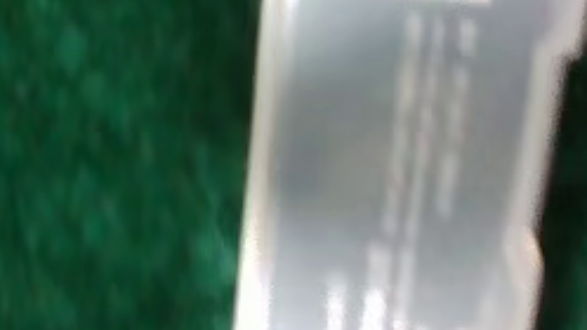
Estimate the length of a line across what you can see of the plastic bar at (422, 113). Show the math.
Actual size ≈ 3.5 cm
Edge pixels: (253, 93), (555, 129)
Apparent size = √((555 - 253)² + (129 - 93)²) = 304 px
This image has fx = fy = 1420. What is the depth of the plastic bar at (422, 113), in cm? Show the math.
Distance from the camera = focal length · actual size / apparent size = 1420 · 3.5 / 304 = 16.3 cm
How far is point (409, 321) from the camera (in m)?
0.17
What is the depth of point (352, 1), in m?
0.16
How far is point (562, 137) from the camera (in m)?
0.18
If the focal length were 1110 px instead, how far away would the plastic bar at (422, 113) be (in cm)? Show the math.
Distance from the camera = focal length · actual size / apparent size = 1110 · 3.5 / 304 = 12.8 cm
